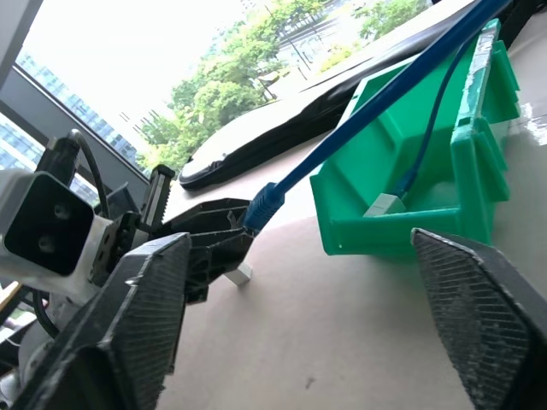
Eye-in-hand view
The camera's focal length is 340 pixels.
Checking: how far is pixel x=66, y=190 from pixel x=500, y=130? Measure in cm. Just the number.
29.7
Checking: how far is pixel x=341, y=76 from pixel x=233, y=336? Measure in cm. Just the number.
44.1
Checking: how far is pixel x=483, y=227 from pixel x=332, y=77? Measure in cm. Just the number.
48.9
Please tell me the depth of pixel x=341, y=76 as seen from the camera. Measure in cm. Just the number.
55.6
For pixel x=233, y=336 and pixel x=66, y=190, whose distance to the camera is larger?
pixel x=233, y=336
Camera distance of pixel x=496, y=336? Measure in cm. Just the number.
6.5
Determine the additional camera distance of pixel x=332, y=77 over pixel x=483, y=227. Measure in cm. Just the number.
42.4
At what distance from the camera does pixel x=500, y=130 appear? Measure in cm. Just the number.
25.3
